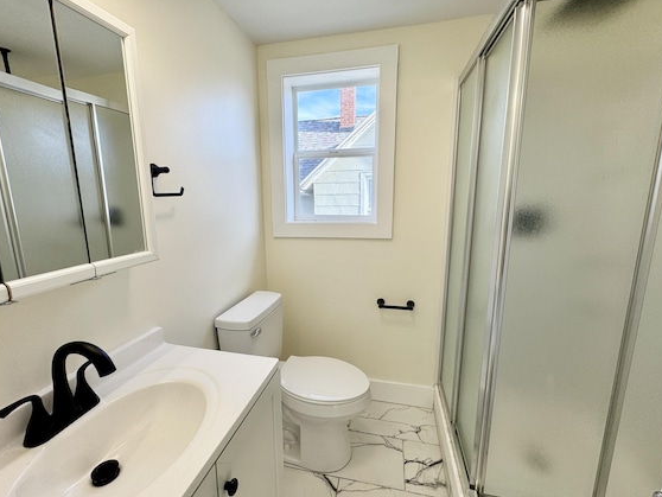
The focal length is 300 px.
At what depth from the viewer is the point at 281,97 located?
185cm

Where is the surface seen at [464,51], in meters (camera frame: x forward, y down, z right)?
(1.65, -1.05, 0.70)

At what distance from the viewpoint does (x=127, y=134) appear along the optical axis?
2.98ft

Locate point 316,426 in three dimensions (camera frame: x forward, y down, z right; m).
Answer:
(1.49, 0.89, -0.08)

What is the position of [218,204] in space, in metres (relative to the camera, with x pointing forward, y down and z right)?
(1.47, -0.22, -0.56)

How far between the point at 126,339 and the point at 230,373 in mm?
384

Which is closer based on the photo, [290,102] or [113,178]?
[113,178]

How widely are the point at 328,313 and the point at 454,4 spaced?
1823mm

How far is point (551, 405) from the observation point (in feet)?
3.72

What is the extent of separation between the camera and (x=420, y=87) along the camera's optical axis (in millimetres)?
1709

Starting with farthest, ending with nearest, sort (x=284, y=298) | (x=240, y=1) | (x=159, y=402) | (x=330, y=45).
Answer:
(x=284, y=298) > (x=330, y=45) > (x=240, y=1) > (x=159, y=402)

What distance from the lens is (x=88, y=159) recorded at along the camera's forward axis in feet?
2.70

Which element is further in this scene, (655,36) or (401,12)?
(401,12)

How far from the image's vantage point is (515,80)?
94 centimetres

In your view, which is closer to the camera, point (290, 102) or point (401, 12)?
point (401, 12)

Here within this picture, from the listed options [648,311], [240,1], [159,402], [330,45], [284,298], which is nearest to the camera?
[159,402]

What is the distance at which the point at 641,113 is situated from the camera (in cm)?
94

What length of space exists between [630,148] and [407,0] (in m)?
1.14

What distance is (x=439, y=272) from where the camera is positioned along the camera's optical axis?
6.09 feet

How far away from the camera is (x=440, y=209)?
5.88 feet

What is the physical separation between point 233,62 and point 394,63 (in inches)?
34.5

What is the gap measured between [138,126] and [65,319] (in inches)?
23.9

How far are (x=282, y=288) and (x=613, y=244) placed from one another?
165cm
